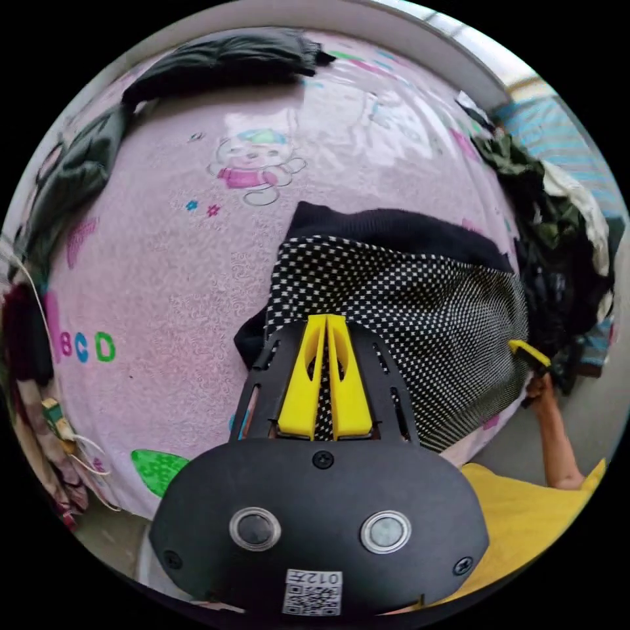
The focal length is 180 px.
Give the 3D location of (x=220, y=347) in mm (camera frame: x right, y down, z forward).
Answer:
(-112, 31, 191)

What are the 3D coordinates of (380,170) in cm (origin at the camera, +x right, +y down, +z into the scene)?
(10.1, -24.5, 23.4)

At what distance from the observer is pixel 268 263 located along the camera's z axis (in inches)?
7.89

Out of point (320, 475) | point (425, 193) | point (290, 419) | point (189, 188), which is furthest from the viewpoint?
point (425, 193)

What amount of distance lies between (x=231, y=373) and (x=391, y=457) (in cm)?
19.1

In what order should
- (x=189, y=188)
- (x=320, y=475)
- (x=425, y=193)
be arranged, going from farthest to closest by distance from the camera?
(x=425, y=193)
(x=189, y=188)
(x=320, y=475)

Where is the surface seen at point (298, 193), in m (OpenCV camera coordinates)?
(-0.026, -0.163, 0.205)

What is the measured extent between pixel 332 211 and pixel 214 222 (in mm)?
147

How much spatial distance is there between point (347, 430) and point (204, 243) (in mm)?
229

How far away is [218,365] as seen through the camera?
0.623 feet

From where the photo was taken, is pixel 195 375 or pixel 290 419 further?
pixel 195 375

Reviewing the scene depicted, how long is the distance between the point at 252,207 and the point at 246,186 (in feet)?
0.12

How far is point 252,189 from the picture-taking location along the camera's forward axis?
191 millimetres

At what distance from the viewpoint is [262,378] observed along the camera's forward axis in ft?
0.26

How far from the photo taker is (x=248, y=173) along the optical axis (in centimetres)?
18.8

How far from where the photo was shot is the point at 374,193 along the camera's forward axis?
23.1 cm

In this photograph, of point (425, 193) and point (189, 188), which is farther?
point (425, 193)

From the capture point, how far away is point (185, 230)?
0.17 metres

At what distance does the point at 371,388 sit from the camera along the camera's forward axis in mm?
76

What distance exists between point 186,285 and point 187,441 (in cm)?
20.6

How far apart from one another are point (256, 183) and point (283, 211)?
0.06 meters

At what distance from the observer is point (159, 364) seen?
0.567 feet

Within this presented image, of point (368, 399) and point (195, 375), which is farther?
point (195, 375)
